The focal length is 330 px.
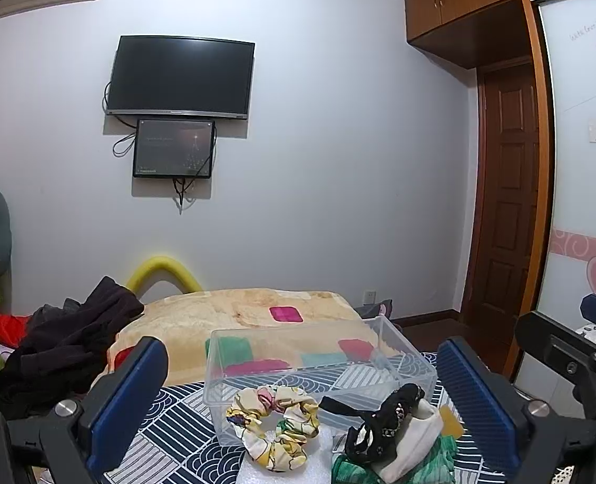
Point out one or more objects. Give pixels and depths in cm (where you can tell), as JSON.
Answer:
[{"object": "yellow sponge", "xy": [452, 421]}, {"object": "white cloth", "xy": [413, 444], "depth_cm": 21.1}, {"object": "black hair band", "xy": [382, 421]}, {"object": "clear plastic box", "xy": [318, 365]}, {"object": "beige blanket", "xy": [249, 313], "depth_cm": 89.8}, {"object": "floral scrunchie", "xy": [273, 425], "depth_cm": 26.3}]

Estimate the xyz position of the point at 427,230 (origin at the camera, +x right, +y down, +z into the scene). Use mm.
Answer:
(900, -79, 2128)

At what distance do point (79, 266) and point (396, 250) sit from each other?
1.893 metres

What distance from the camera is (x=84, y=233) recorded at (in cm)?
138.2

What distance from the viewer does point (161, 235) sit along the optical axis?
1535 mm

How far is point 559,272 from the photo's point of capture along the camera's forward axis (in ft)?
3.373

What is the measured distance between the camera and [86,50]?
120.5cm

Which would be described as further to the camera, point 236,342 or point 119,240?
point 119,240

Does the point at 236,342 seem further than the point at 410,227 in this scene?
No

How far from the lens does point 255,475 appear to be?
0.212 meters

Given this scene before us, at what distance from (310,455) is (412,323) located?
2.176 metres

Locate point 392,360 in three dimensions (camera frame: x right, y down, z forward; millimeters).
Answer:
(133, 167, 421)

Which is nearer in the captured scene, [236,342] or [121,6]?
[236,342]

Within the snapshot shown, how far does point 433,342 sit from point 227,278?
141.2 centimetres

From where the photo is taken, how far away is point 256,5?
1472mm

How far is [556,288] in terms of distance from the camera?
1.033 m

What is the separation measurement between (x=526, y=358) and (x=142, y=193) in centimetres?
201.3

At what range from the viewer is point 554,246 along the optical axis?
3.469 ft
